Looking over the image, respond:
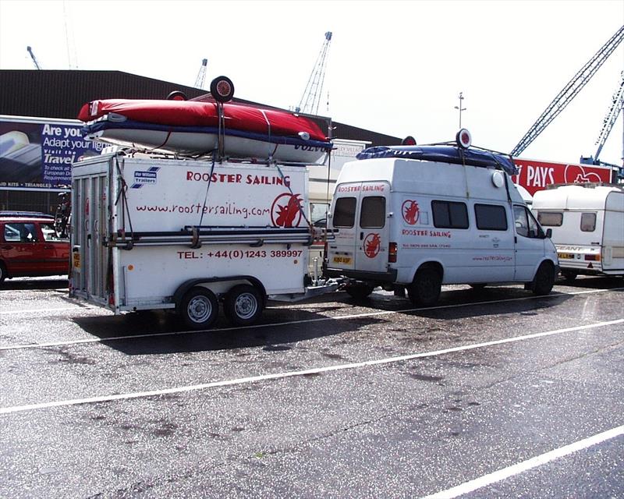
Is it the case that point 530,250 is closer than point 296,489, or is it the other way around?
point 296,489

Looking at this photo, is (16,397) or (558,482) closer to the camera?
(558,482)

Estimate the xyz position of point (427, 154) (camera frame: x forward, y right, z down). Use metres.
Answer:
(12.89, 2.20, -1.80)

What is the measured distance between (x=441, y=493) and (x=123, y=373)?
4.09m

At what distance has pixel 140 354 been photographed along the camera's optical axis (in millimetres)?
8250

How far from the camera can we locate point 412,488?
4.43 m

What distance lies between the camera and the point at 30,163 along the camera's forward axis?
2380 cm

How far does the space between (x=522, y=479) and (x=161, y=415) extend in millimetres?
3014

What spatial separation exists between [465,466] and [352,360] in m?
3.39

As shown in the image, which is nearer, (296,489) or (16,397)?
(296,489)

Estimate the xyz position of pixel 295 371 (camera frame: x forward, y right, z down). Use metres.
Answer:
(7.55, -0.19, 1.36)

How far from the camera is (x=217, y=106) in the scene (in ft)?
32.2

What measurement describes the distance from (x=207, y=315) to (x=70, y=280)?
2360mm

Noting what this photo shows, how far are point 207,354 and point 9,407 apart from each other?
2724mm

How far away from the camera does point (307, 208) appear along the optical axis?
10836 millimetres

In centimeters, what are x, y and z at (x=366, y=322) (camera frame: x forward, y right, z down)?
(1105, 88, 119)

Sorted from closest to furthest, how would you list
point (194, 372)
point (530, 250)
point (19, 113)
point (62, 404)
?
point (62, 404) → point (194, 372) → point (530, 250) → point (19, 113)

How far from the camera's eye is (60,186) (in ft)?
80.6

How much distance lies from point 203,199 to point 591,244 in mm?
11736

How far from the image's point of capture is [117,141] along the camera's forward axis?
9570 mm

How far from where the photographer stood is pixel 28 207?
25359 mm

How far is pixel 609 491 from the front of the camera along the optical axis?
14.6 ft

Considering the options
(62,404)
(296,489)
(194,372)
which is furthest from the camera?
(194,372)
